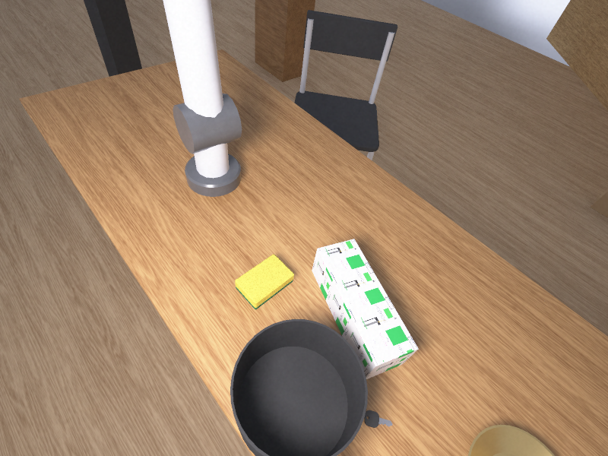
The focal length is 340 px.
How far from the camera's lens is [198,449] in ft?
3.889

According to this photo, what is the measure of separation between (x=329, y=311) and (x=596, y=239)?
7.413 ft

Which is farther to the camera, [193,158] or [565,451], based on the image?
[193,158]

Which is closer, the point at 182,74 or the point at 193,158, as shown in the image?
the point at 182,74

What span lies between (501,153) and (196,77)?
2.565 m

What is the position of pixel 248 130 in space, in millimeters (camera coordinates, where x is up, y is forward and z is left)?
(253, 887, 143)

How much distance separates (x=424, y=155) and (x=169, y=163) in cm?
200.9

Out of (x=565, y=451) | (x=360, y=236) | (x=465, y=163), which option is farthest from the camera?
(x=465, y=163)

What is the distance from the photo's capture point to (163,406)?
125.5 centimetres

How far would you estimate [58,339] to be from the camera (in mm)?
1358

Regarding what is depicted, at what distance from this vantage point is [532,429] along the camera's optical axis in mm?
511

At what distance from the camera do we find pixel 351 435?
1.329 ft

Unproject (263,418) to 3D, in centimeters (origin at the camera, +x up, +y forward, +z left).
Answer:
(-26.5, 47.7, 5.7)

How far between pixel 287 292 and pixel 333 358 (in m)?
0.141

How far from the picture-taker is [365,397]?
42.3cm

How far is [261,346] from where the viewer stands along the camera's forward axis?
495 millimetres

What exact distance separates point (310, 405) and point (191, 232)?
1.239ft

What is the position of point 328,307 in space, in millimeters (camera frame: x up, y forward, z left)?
(-139, 598, -43)

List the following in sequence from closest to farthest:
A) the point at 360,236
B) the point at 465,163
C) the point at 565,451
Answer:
the point at 565,451
the point at 360,236
the point at 465,163

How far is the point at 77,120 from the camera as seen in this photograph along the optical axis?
0.834m

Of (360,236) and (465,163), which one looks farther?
(465,163)

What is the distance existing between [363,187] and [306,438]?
525 mm

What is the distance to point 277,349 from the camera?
538mm
